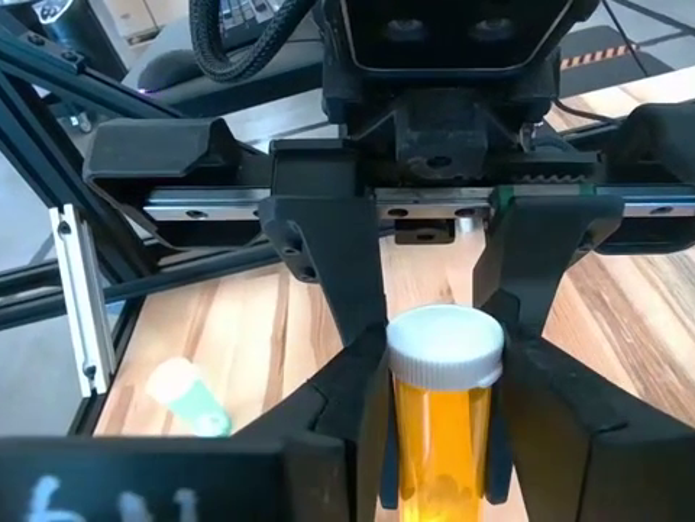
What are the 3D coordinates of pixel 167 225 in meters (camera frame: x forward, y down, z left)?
(0.153, -0.011, 0.056)

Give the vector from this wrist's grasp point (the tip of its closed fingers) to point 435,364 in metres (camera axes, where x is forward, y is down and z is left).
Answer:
(-0.015, 0.002, 0.004)

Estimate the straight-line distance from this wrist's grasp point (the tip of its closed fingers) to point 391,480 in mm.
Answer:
37

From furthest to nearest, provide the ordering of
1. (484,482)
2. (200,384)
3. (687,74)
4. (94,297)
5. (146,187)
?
(687,74) > (94,297) > (200,384) > (146,187) > (484,482)

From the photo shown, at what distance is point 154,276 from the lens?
18.03 inches

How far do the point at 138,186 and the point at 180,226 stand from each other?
25 mm

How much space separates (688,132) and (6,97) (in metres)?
0.405

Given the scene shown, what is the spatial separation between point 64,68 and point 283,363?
252 millimetres

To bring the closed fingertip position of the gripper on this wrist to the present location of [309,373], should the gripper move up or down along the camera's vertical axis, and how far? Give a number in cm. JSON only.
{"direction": "down", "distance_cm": 6.2}

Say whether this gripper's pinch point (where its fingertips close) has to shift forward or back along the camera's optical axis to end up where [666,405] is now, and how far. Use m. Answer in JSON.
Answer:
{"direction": "forward", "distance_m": 0.142}

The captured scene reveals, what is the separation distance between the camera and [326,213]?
116mm

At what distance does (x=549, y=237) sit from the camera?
0.369ft

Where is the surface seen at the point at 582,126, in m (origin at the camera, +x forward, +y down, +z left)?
(0.448, -0.134, -0.236)

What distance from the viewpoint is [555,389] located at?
7.0 cm

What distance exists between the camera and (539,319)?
116 millimetres

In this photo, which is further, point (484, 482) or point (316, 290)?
point (316, 290)

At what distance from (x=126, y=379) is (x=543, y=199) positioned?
0.371 m

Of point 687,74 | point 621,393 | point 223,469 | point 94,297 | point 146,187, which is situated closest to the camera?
point 223,469

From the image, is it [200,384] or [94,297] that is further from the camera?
[94,297]

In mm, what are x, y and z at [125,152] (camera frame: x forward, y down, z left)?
(118, -26, 53)

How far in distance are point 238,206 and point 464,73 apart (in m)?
0.072

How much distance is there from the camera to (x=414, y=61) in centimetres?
10.2

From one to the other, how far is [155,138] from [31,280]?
480mm

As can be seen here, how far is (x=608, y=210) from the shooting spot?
10.9 centimetres

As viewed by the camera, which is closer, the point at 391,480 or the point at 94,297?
the point at 391,480

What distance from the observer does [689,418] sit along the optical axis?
241mm

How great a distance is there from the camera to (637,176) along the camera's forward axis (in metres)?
0.122
